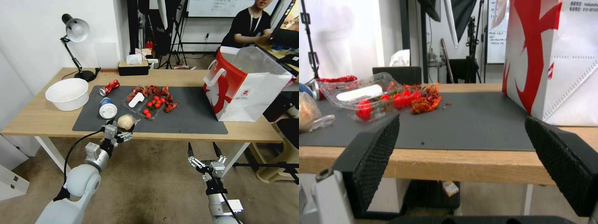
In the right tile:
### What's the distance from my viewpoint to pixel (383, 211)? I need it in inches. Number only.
42

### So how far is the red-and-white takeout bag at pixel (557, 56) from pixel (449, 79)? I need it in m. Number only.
2.60

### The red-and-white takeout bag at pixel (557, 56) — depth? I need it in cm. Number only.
26

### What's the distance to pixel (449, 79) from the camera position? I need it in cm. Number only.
282

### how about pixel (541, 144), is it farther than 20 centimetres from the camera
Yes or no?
no

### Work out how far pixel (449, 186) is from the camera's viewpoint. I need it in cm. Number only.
121

